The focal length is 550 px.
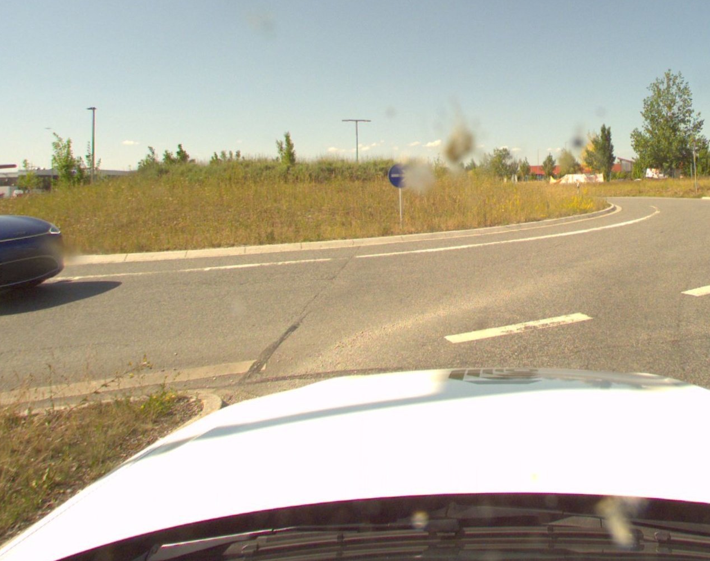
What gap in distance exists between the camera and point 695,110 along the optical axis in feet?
138

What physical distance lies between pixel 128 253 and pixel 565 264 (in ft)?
26.1

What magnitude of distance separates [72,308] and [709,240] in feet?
32.1

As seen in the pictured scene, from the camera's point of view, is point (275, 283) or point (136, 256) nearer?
point (275, 283)

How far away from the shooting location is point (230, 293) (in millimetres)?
7555

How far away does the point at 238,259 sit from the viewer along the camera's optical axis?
34.1 feet

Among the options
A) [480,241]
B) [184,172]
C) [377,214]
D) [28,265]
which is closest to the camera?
[28,265]

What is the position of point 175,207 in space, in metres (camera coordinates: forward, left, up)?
(15.58, 4.49, 1.97)

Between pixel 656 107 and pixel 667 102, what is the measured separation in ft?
3.47

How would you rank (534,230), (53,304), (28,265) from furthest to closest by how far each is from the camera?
(534,230) → (28,265) → (53,304)

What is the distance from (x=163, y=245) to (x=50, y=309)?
4443 millimetres

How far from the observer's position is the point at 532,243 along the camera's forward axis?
33.0ft

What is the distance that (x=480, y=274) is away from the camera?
7562mm

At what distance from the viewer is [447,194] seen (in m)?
16.4

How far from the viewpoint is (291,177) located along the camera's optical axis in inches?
643

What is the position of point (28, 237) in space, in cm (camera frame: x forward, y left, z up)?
(852, 418, 66)

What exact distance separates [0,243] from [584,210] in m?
13.2

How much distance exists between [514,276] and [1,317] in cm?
595

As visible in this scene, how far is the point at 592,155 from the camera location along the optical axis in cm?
5932

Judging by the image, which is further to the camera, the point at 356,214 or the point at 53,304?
the point at 356,214

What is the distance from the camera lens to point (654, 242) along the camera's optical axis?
917cm

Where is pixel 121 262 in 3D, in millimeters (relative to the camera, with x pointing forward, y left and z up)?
(10982, 3943, 425)

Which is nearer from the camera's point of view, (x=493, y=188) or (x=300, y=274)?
(x=300, y=274)
